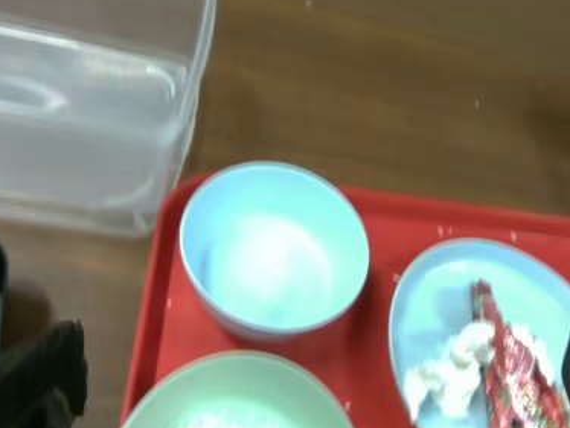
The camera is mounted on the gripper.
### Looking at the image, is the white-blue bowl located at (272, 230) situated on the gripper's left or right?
Left.

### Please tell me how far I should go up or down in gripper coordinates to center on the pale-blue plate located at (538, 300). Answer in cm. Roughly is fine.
Down 19 cm.

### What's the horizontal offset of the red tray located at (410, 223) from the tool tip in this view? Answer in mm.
Right 67 mm.

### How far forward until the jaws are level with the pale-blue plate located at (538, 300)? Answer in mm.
238 mm.

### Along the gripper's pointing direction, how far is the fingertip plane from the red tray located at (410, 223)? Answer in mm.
278 mm.

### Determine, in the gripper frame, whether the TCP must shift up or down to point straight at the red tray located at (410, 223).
Down.

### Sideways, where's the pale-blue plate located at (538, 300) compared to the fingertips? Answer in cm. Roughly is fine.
Right 17 cm.

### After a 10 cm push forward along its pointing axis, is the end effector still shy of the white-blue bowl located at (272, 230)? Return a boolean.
True

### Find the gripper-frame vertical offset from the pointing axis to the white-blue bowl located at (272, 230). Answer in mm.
Down 124 mm.

